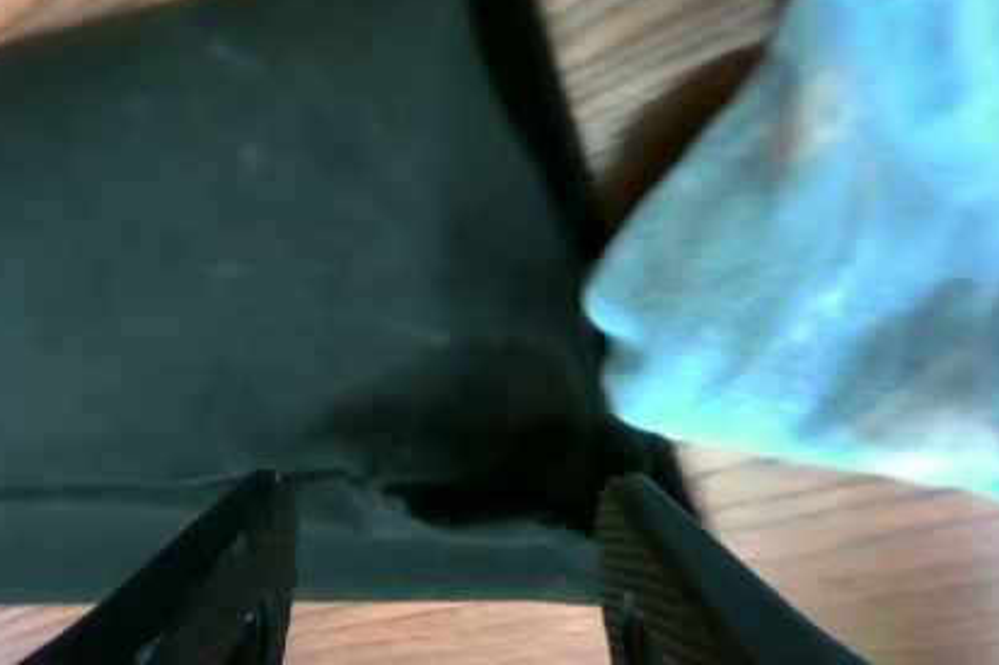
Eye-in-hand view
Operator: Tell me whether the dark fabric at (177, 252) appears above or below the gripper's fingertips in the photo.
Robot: The dark fabric at (177, 252) appears above the gripper's fingertips in the photo.
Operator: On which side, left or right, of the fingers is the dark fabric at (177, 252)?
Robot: It's left for the dark fabric at (177, 252).
